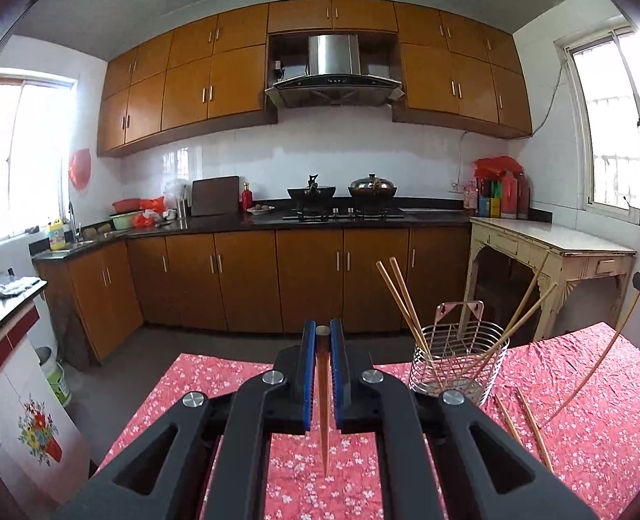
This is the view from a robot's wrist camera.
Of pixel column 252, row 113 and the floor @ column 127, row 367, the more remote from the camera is pixel column 252, row 113.
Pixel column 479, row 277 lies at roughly 1.3 m from the camera.
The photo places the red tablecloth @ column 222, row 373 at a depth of 0.4 m.
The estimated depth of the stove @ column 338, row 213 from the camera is 1.5 m.
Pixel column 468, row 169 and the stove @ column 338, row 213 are 1.2 m apart.
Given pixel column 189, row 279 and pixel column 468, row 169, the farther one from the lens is pixel column 468, row 169.
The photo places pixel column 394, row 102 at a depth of 1.6 m.
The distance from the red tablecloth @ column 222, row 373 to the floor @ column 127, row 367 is 1.3 m.
